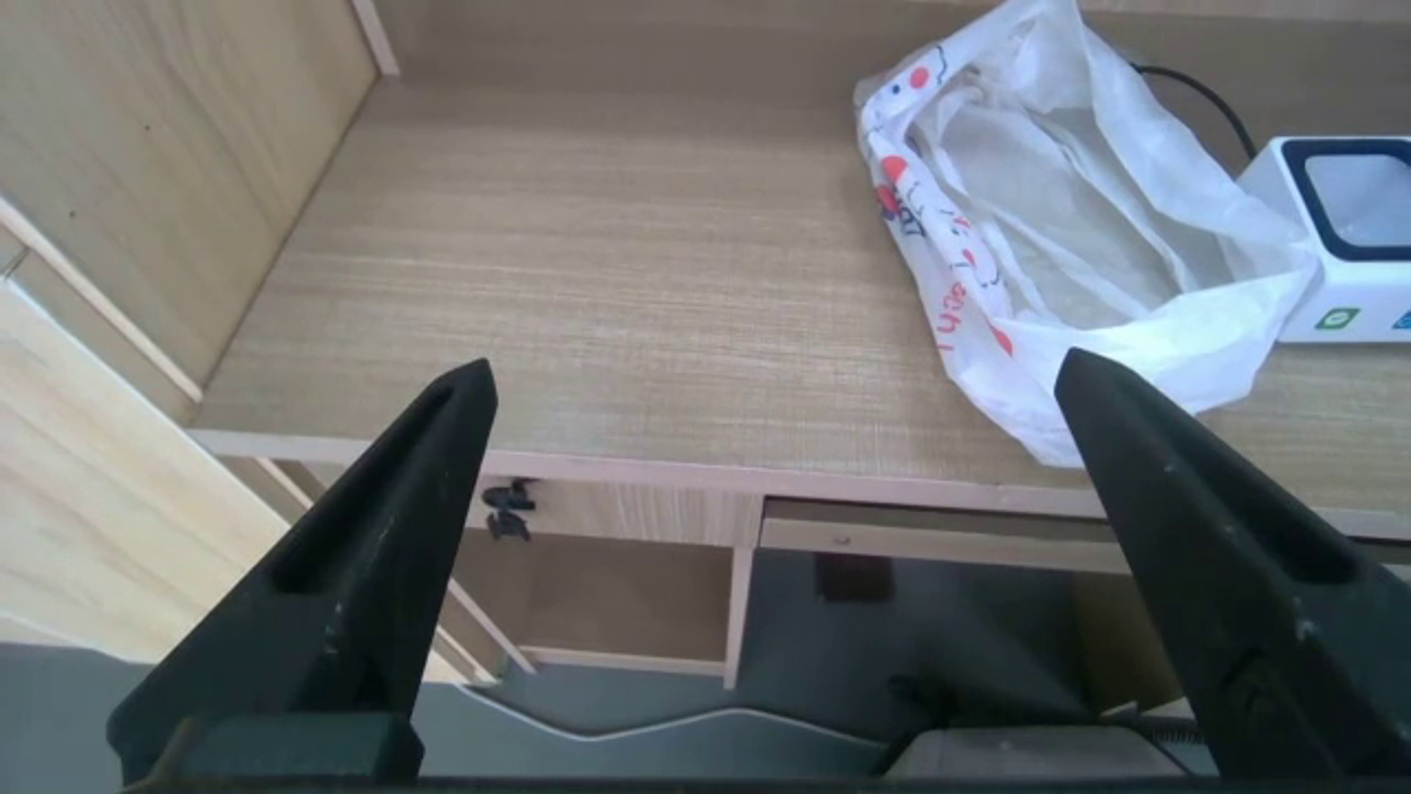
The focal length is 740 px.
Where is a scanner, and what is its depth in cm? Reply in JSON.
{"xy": [1348, 210], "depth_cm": 41.1}
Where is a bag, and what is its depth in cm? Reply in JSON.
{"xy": [1059, 221], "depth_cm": 47.8}
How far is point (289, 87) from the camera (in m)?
0.464
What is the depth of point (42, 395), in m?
0.381
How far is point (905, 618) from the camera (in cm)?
104.8
